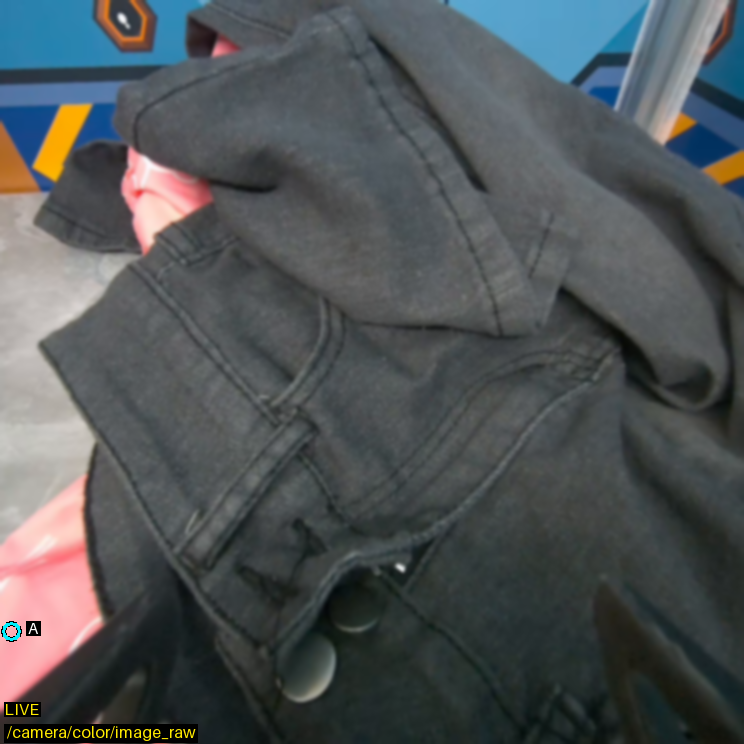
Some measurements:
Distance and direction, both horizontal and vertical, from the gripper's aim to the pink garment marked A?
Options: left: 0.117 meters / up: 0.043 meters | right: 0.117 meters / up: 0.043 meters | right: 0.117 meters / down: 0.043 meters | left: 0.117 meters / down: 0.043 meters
left: 0.117 meters / down: 0.043 meters
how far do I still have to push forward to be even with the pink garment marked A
0.021 meters
